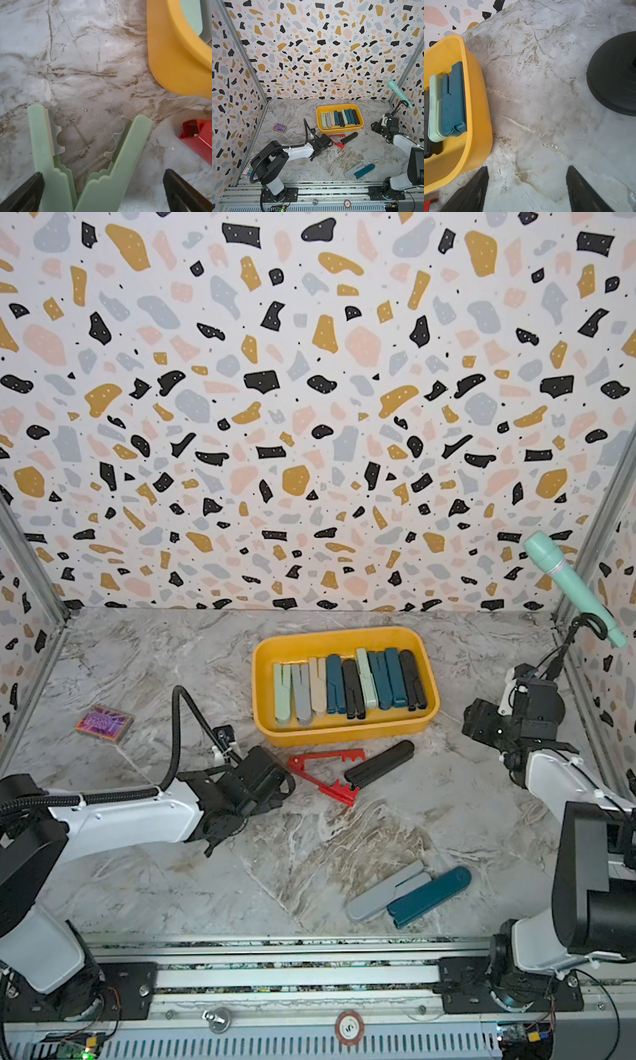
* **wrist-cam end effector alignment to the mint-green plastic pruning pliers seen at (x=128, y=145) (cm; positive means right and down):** (+2.3, -1.6)
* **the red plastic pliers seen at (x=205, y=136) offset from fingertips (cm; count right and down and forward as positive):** (+9.3, -2.1, +2.3)
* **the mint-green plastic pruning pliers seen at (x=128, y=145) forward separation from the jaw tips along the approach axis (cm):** 1.7
